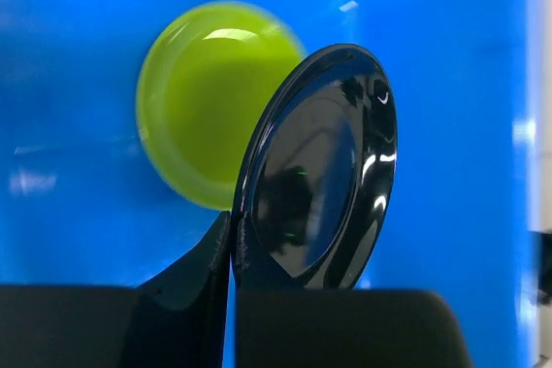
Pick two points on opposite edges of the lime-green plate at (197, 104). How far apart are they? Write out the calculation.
Physical span ≈ 14.3 cm
Edge pixels: (165, 181), (249, 5)
Apparent span = sqrt((249 - 165)^2 + (181 - 5)^2) = 195 px
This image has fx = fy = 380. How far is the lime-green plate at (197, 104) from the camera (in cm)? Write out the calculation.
Distance from the camera = focal length * physical span / apparent span = 380 * 14.3 / 195 = 27.9 cm
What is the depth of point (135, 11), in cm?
25.1
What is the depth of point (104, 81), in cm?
24.6
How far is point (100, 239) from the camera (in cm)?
25.3
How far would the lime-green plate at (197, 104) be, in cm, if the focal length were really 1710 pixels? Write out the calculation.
Distance from the camera = focal length * physical span / apparent span = 1710 * 14.3 / 195 = 125.4 cm
